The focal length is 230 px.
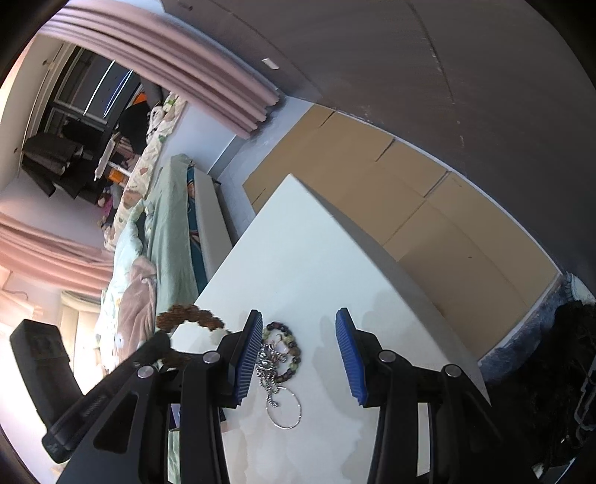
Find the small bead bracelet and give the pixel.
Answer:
(290, 344)

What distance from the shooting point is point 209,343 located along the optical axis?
1.089 ft

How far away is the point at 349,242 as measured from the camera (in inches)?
8.38

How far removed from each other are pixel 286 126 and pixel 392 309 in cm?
140.8

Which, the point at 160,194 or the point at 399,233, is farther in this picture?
the point at 160,194

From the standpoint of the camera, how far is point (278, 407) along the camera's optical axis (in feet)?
0.696

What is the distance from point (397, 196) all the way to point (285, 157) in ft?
2.350

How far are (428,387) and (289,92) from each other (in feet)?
5.585

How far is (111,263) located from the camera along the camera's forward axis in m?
1.613

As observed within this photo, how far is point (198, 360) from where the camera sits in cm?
7.3

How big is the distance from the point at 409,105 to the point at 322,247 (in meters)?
0.541

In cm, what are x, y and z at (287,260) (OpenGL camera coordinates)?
(-1.3, -0.7, -26.6)

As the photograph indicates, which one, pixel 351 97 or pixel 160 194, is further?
pixel 160 194

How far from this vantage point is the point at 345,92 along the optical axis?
0.716 meters

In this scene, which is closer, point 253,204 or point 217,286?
point 217,286

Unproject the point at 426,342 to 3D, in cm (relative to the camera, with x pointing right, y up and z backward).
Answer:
(9.4, -6.4, -13.9)

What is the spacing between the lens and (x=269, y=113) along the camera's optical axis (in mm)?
1525

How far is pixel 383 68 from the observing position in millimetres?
396
